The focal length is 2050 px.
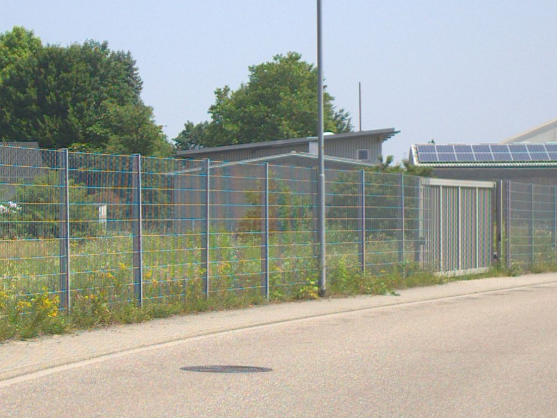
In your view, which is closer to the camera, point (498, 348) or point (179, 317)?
point (498, 348)

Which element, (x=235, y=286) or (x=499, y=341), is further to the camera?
(x=235, y=286)

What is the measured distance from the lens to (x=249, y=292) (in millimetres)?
28852

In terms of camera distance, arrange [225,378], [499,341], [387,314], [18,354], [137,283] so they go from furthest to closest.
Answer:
[387,314]
[137,283]
[499,341]
[18,354]
[225,378]

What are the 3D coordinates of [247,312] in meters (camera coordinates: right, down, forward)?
(-0.42, 1.37, 27.45)

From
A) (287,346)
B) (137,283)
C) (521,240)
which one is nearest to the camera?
(287,346)

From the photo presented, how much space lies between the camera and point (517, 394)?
16888 millimetres

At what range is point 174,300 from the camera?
87.2ft

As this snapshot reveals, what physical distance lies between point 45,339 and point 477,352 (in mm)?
4493

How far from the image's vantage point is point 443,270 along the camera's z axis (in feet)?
128

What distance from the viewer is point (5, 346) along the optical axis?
20.4 m

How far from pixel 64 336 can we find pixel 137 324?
7.71ft

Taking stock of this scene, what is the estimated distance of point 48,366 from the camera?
1846 centimetres

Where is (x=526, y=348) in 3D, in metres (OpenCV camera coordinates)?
(2.66, 1.49, 22.27)

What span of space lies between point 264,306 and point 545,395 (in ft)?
40.5

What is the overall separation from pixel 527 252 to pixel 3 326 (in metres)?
26.5

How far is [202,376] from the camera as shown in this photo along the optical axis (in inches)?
708

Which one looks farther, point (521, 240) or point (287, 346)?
point (521, 240)

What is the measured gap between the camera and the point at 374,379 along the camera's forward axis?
714 inches

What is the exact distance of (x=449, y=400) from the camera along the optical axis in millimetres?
16331

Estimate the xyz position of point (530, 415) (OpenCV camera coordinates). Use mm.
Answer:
(1862, 1516, 15285)

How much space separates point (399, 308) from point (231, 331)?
6291 mm

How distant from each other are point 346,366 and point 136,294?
6331 mm
